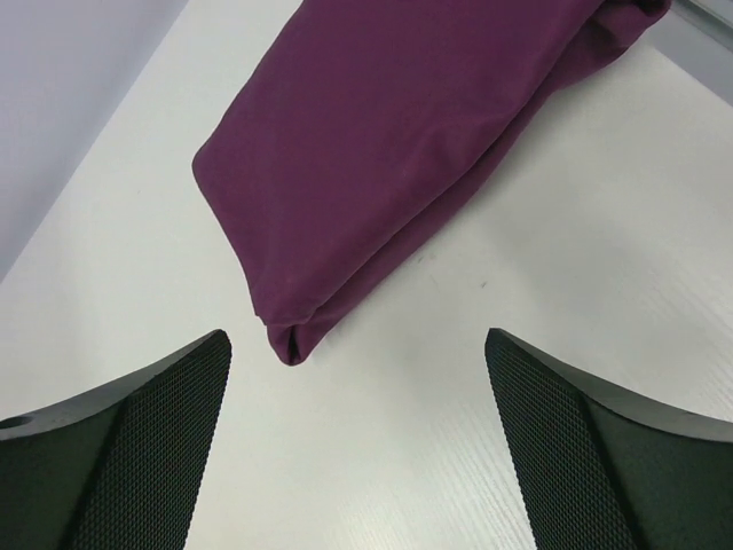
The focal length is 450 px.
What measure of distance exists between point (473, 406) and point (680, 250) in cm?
13.1

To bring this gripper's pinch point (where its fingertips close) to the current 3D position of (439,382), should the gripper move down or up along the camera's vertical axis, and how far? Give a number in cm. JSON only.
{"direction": "down", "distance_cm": 4.5}

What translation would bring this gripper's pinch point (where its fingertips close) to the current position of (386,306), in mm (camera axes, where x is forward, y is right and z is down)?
(145, 18, 2)

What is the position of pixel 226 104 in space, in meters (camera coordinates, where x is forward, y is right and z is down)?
(0.424, -0.130, -0.161)

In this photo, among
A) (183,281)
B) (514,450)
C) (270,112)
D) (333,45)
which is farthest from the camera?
(183,281)

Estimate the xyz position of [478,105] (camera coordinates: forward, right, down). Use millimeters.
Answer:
(218, 58, -82)

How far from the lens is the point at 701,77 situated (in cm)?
21.4

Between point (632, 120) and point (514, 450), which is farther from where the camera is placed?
point (632, 120)

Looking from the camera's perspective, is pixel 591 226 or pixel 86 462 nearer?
pixel 86 462

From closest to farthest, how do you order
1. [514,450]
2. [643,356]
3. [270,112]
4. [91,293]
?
[514,450], [643,356], [270,112], [91,293]

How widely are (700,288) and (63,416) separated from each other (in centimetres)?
24.4

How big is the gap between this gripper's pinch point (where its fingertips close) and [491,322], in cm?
12.9

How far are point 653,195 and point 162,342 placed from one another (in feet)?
1.348

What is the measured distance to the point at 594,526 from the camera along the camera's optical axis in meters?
0.080

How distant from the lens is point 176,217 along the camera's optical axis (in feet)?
1.454

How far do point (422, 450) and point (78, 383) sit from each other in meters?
0.441

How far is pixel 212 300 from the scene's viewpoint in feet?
1.286

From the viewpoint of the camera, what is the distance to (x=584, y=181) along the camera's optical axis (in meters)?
0.236

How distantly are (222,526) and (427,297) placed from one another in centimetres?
25.3

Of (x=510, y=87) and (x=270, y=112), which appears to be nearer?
(x=510, y=87)

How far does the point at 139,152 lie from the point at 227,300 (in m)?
0.249

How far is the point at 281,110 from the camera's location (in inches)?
11.81

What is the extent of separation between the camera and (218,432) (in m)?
0.365

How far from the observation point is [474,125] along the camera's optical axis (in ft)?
0.706

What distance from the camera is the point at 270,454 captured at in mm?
332

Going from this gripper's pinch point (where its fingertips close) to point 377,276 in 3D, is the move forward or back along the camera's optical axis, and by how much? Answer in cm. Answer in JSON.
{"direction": "forward", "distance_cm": 13.2}

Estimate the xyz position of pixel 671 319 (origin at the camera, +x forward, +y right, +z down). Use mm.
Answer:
(207, 146, 22)
